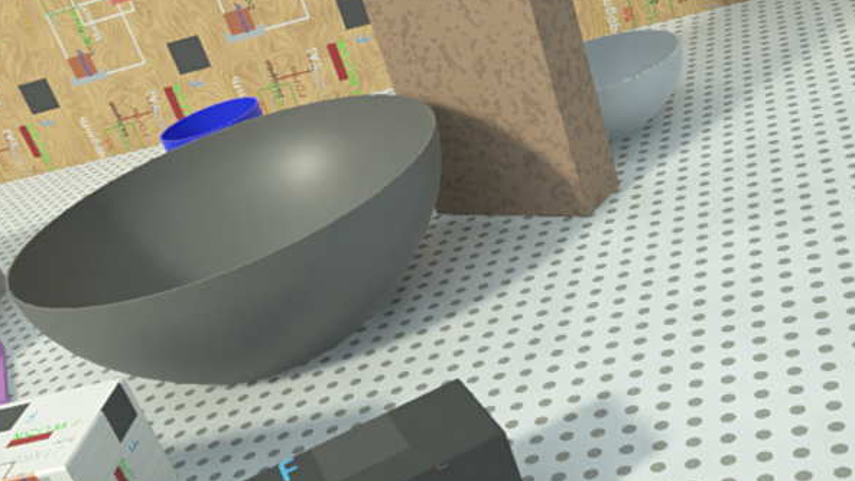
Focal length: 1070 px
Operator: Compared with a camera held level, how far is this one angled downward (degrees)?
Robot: 23
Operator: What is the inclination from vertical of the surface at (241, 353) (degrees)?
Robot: 38
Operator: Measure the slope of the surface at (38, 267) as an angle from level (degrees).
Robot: 78
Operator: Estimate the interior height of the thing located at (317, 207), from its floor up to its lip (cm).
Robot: 7.4
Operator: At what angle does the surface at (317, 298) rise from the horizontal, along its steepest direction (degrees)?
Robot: 63
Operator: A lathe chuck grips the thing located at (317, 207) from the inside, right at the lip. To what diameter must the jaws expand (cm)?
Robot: 21.6
